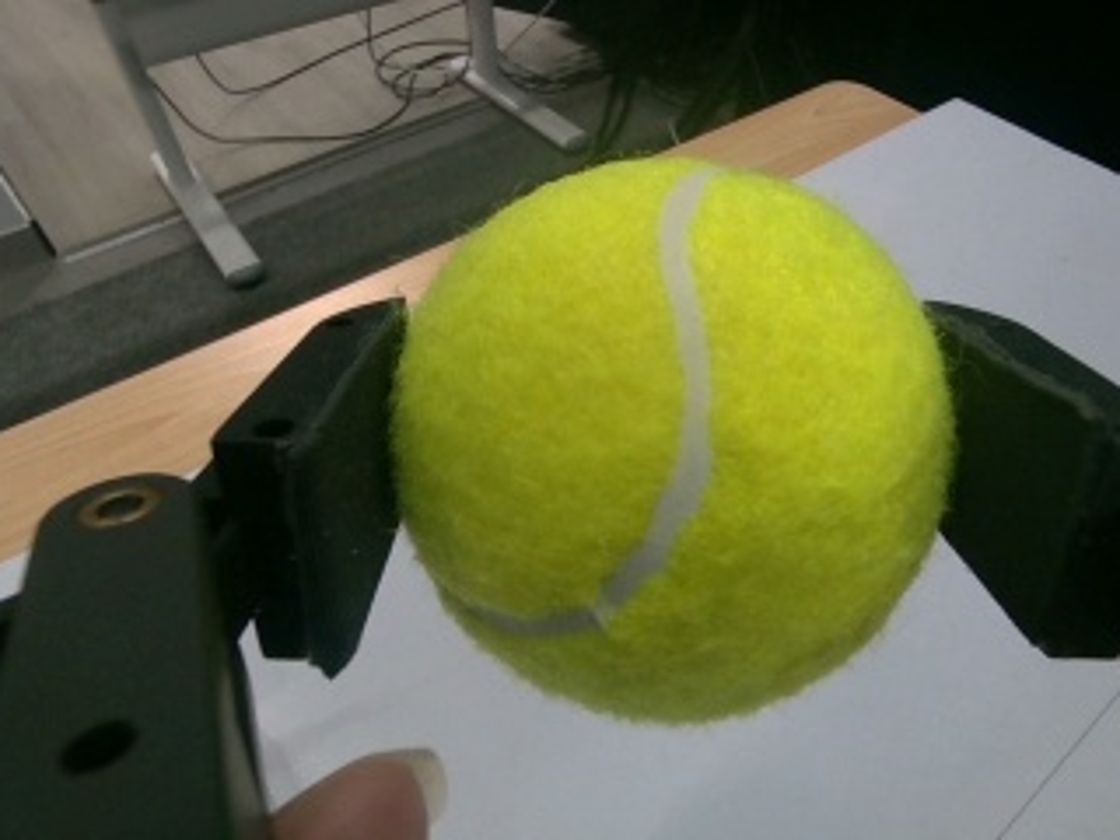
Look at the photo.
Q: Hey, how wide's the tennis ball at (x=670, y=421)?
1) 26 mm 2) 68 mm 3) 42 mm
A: 2
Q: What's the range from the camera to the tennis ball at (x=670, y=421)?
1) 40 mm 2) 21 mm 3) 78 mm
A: 3
